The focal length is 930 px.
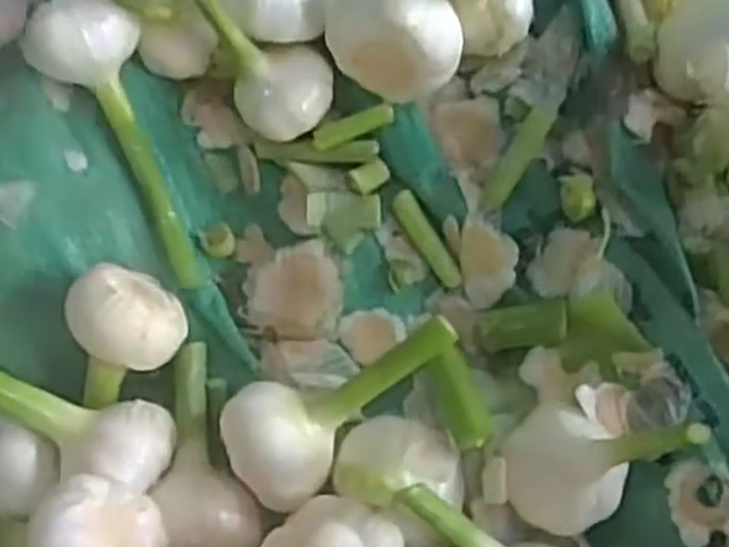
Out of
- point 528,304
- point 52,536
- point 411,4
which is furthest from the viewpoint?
point 528,304

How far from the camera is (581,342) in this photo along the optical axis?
1.363 feet

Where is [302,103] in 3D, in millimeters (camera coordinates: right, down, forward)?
(-29, -79, 431)

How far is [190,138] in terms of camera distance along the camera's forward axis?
1.511 ft

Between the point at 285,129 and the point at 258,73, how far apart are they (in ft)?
0.095

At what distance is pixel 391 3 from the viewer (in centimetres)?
38.8

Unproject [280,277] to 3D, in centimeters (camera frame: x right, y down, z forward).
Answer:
(-4.0, 0.2, 43.7)

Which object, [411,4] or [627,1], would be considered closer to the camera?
[411,4]

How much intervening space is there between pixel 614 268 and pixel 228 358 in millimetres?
181

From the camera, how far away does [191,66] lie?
0.444 m

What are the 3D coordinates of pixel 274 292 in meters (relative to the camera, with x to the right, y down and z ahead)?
(-0.043, 0.009, 0.438)

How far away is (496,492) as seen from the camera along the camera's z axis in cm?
39.2

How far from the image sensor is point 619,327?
41.0 cm

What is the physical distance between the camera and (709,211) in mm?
417

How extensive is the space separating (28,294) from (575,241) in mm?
252

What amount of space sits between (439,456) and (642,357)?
0.099 meters

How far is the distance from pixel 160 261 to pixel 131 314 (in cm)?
5.3

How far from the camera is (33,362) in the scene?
43.6 cm

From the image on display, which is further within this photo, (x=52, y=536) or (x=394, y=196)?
(x=394, y=196)

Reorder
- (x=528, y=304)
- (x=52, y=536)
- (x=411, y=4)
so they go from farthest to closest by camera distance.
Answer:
(x=528, y=304), (x=411, y=4), (x=52, y=536)

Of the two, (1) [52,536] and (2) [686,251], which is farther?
(2) [686,251]

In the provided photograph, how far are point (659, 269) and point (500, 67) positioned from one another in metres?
0.117

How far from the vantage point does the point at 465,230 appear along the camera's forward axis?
42.8cm
